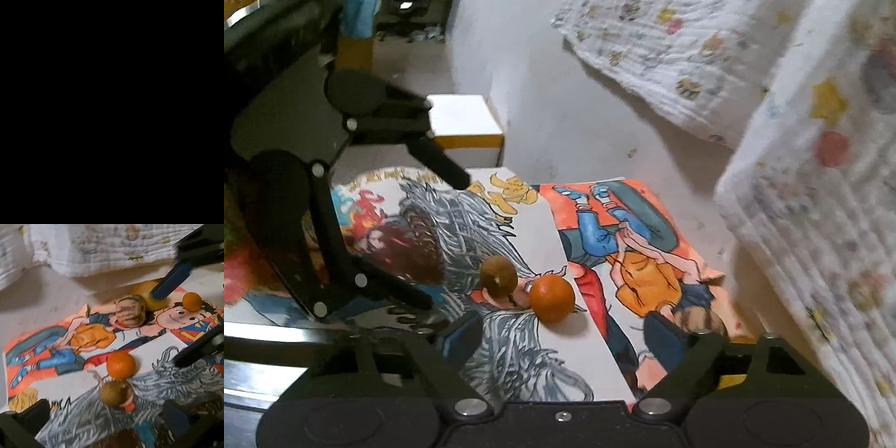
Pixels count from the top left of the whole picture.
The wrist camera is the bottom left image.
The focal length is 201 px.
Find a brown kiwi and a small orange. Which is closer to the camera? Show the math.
Brown kiwi: at (115, 393), depth ~ 19.2 cm
Small orange: at (121, 365), depth ~ 22.1 cm
Compare the depths: 19.2 < 22.1
Closer to the camera: brown kiwi
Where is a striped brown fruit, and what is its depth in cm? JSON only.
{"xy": [129, 311], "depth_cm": 29.1}
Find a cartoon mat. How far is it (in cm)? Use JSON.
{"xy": [54, 352], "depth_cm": 29.4}
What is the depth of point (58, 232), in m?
0.23
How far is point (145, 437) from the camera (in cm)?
15.8
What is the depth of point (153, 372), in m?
0.23
